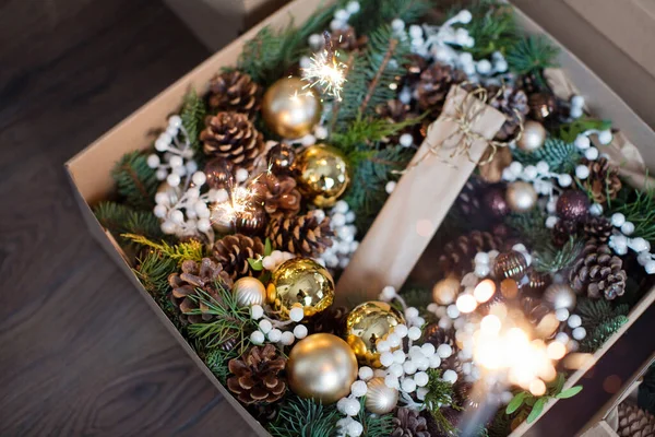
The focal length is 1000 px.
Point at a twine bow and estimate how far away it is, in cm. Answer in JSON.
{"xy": [465, 130], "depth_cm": 92.2}
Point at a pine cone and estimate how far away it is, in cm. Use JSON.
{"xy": [301, 234], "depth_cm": 87.9}
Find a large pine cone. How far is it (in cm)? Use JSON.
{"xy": [193, 282], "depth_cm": 82.0}
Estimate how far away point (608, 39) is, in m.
0.91
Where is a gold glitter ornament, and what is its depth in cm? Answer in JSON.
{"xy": [321, 368], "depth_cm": 82.1}
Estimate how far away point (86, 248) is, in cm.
95.7
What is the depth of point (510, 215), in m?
0.95
